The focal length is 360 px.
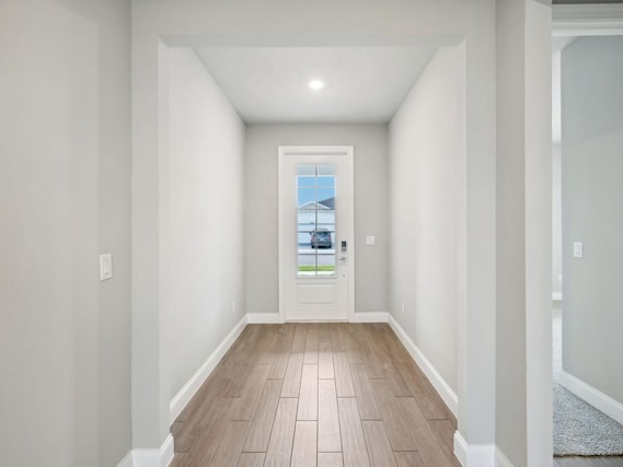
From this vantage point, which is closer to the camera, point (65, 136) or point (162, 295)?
point (65, 136)

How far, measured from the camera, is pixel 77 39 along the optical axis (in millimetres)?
1498

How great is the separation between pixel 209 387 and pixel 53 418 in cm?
165

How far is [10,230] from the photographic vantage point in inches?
46.2

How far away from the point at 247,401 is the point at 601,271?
2.68m

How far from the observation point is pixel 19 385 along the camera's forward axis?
1.20 meters

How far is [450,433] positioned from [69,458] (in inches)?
78.8

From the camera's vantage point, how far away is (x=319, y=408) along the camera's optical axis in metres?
2.53

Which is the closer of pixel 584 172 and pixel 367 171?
pixel 584 172

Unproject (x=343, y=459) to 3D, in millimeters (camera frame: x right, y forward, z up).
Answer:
(175, 1965, -1242)

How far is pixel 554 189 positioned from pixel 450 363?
5073 millimetres

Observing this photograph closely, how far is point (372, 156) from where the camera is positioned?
4.82 metres

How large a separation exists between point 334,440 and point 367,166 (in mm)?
3473

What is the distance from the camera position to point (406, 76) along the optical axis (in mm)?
3286

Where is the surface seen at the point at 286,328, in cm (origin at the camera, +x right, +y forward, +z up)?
(-32, 460, -122)

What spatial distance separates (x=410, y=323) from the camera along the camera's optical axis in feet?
12.2

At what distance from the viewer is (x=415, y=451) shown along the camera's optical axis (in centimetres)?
204

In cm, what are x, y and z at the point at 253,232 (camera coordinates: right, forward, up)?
(-78, 486, 1)

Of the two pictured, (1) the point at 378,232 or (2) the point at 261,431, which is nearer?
(2) the point at 261,431

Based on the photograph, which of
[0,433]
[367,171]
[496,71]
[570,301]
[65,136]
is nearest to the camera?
[0,433]

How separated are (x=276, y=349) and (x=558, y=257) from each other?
16.6 ft

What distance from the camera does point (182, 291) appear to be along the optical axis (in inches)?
102

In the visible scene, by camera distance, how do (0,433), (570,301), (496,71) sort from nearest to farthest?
1. (0,433)
2. (496,71)
3. (570,301)
